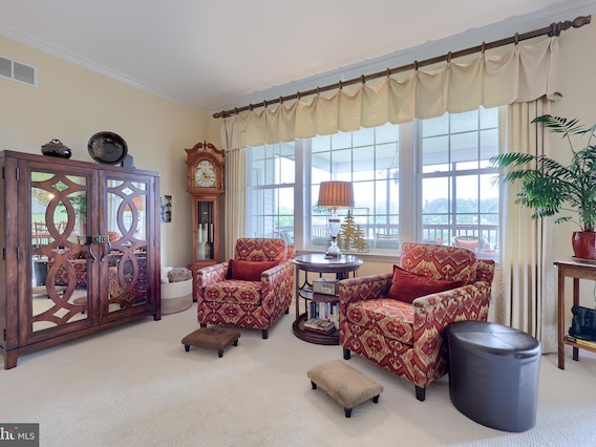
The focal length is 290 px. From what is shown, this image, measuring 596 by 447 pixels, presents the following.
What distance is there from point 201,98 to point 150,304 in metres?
2.86

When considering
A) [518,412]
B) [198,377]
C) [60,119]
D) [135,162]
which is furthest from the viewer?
[135,162]

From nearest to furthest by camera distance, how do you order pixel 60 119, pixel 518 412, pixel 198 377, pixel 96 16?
pixel 518 412 → pixel 198 377 → pixel 96 16 → pixel 60 119

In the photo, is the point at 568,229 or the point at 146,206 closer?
the point at 568,229

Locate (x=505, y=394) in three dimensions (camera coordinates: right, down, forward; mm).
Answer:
(1105, 908, 1536)

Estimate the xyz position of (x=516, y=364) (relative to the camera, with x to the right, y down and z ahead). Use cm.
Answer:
(115, 74, 151)

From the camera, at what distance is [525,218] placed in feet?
8.08

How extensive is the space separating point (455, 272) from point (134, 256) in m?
3.06

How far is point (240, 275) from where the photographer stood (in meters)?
3.22

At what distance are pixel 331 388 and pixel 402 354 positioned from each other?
513mm

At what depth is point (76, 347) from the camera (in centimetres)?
261

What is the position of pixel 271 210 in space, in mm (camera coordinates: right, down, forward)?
(-386, -190, 4272)

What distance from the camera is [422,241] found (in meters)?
3.11

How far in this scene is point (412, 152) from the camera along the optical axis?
3107mm

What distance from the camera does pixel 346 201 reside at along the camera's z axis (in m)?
2.84

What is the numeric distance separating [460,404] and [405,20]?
2.95m

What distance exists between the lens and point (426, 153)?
310 centimetres

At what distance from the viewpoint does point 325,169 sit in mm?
3769

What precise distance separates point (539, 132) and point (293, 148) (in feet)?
8.71

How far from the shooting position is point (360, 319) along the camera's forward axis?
2161 millimetres

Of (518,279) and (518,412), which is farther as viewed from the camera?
(518,279)

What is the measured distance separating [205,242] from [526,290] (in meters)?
3.72
